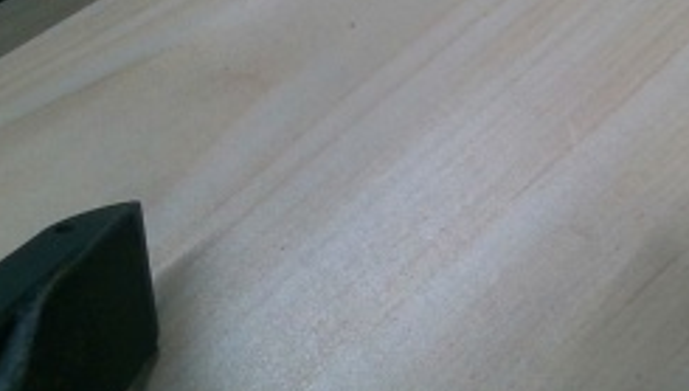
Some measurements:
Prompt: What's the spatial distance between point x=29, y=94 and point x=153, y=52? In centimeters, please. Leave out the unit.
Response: 3.0

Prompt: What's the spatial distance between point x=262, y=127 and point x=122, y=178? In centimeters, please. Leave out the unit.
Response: 3.3

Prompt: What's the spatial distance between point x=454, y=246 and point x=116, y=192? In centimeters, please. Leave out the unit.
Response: 7.3

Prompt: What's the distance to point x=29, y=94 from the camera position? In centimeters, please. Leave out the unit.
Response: 15.1

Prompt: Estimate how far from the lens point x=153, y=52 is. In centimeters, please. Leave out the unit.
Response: 15.4

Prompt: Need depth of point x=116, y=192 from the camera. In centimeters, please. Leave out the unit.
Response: 13.6

